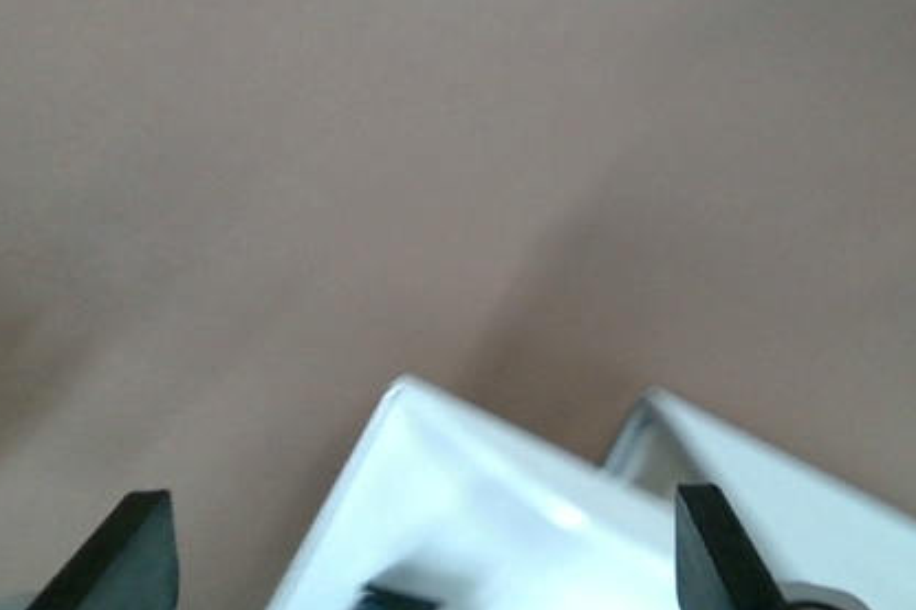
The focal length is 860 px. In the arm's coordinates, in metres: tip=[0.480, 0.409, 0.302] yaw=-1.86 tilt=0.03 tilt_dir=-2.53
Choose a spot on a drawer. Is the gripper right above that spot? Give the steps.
Drawer: pixel (520, 531)
Where the gripper would land: (444, 231)
Error right in the picture ~ 0.030 m
Error up in the picture ~ -0.091 m
Picture right, in the arm's axes = (cos(yaw), sin(yaw)) = (cos(-1.86), sin(-1.86)) = (-0.285, -0.958)
Picture up, in the arm's axes = (-sin(yaw), cos(yaw)) = (0.958, -0.285)
Move = error right * picture right + error up * picture up = 0.030 * (-0.285, -0.958) + (-0.091) * (0.958, -0.285) = (-0.096, -0.003) m
Goal = tip + move = (0.480, 0.409) + (-0.096, -0.003) = (0.384, 0.406) m
Distance to move = sqrt((-0.096)**2 + (-0.003)**2) = 0.096 m
Lined up (within 0.02 m)? 0.096 >= 0.02, so no
